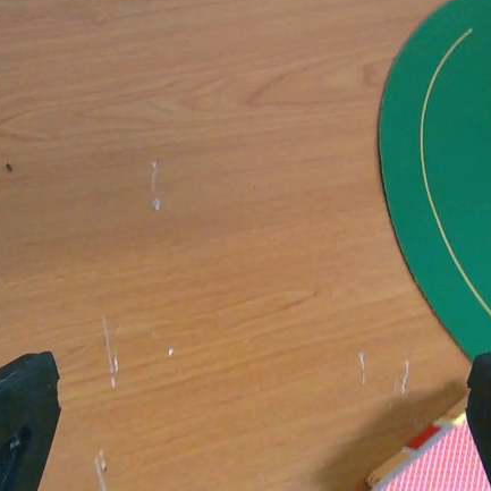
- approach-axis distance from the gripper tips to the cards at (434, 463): 10 centimetres
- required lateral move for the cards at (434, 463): right
